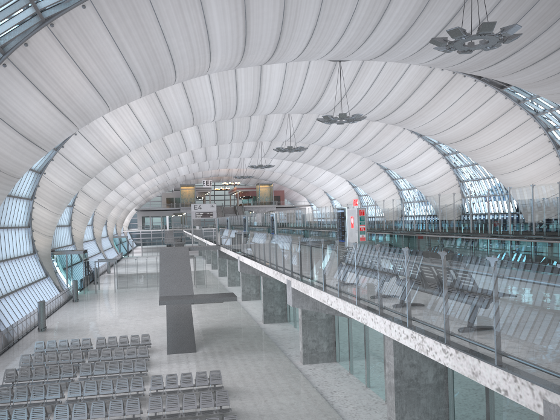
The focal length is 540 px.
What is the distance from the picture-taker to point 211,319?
3530cm

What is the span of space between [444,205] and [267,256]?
6406 millimetres

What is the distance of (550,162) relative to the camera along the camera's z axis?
52.0 meters

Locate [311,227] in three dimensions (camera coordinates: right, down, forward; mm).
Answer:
(2063, 1154, 35233)

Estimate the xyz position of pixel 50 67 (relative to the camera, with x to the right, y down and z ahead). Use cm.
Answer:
(-1061, -659, 2471)

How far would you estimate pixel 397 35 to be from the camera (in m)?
31.7

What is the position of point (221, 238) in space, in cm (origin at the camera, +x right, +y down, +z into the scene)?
(-340, 165, 3104)

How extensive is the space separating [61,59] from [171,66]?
607cm

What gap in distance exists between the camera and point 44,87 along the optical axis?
2535 cm

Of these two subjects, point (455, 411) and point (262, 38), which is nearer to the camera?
point (455, 411)

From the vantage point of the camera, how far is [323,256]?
1083 centimetres

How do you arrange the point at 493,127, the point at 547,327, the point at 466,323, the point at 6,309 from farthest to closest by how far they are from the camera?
the point at 493,127 → the point at 6,309 → the point at 466,323 → the point at 547,327

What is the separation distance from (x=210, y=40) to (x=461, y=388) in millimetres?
21265

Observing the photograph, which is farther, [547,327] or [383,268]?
[383,268]

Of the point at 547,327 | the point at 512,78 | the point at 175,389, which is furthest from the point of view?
the point at 512,78

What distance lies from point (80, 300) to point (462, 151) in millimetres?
40576

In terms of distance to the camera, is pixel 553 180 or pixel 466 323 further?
pixel 553 180

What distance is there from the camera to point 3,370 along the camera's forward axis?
24.1 meters

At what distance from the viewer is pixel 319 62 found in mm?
43833

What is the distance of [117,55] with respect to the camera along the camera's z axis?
2607cm

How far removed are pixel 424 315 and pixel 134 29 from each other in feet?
74.6

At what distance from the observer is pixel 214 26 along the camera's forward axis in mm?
27142

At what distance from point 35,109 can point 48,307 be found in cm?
1806
